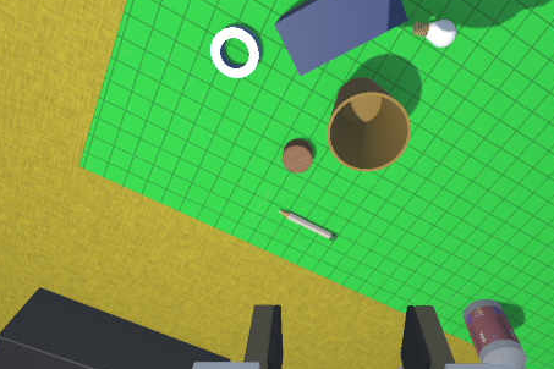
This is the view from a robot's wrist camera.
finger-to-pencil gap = 43.4 cm
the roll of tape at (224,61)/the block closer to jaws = The block
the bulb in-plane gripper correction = Right by 11.8 cm and up by 6.5 cm
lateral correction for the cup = Right
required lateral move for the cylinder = Left
